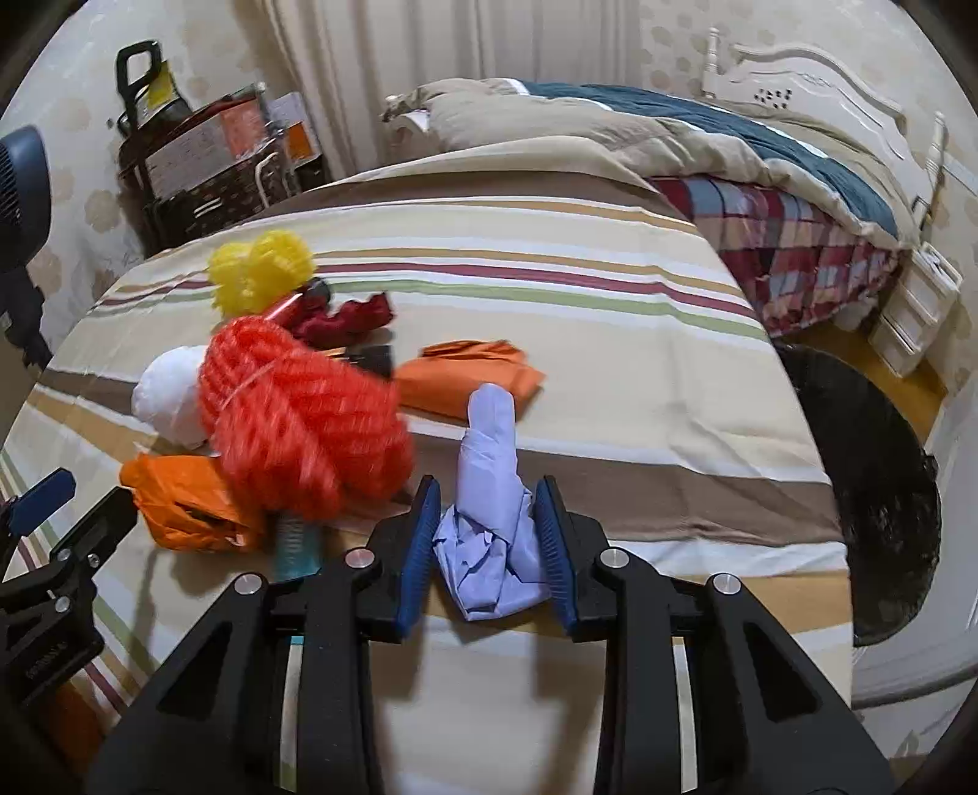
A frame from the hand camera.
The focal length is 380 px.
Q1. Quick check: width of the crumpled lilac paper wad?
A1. Close to 1.0 in.

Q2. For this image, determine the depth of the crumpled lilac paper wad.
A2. Maybe 4.2 in.

